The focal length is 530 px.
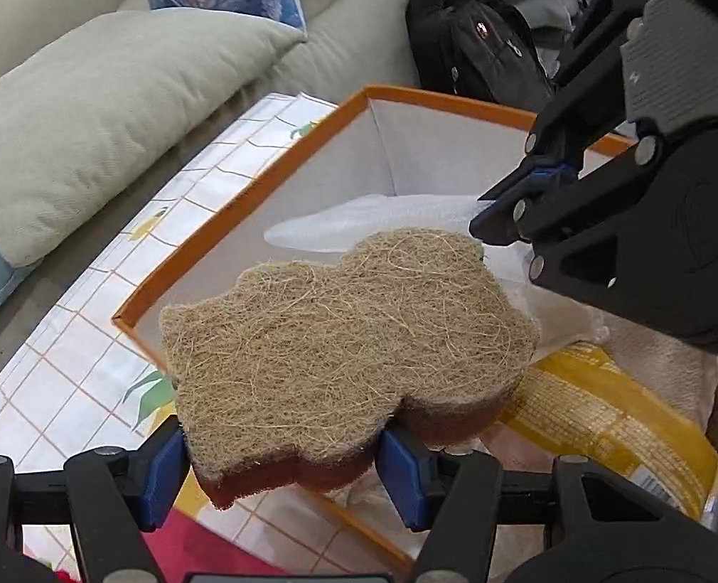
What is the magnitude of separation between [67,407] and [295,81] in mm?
527

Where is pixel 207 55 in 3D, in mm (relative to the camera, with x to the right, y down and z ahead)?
(-166, -271, 543)

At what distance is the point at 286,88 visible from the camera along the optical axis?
0.680 metres

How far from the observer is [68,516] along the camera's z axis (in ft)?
0.278

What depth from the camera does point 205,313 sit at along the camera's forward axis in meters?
0.155

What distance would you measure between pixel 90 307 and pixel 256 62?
1.180 feet

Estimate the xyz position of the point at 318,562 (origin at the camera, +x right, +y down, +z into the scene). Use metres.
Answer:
(-0.018, 0.139, 0.247)

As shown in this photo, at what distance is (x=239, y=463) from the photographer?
12.4cm

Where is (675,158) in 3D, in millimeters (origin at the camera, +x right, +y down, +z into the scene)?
(66, -27, 93)

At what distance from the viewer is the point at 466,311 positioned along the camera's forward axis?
0.519ft

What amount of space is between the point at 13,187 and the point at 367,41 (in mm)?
579

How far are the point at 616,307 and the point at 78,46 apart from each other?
757 millimetres

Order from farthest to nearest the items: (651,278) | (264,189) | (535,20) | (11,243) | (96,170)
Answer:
(535,20) → (96,170) → (11,243) → (264,189) → (651,278)

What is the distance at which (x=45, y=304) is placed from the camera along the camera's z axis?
46.7 cm

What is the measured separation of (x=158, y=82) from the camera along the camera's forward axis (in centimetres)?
50.8

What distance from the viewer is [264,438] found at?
5.06 inches

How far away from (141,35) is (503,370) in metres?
0.626

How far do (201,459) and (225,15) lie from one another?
628 mm

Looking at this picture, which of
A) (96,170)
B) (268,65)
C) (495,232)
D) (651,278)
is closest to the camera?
(651,278)

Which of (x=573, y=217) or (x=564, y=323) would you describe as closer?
(x=573, y=217)

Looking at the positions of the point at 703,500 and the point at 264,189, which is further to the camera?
the point at 264,189

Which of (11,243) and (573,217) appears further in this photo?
(11,243)

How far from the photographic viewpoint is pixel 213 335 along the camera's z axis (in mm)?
150
